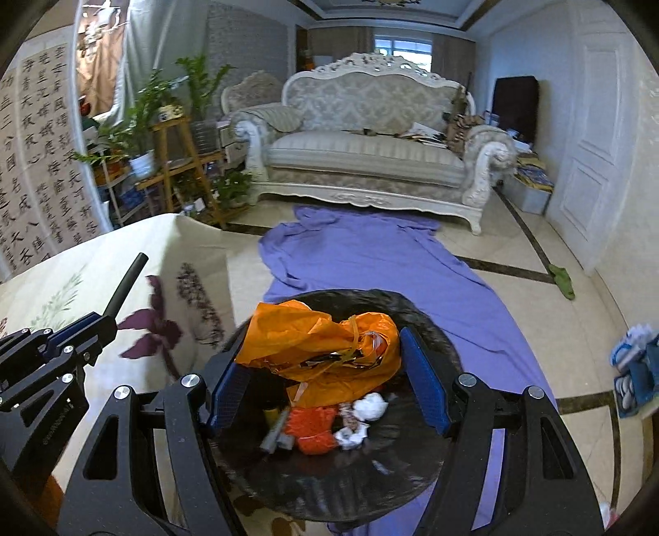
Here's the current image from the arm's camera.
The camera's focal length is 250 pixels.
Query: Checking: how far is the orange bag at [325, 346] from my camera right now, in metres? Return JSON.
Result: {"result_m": 0.097}
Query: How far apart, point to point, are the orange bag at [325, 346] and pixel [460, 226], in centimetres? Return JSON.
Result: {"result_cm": 172.0}
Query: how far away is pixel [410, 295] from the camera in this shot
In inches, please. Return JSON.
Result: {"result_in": 42.0}
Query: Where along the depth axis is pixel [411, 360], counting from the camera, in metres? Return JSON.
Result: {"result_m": 0.098}
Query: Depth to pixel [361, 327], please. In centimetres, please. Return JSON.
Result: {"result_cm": 11.0}
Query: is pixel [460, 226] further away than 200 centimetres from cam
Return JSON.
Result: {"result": false}
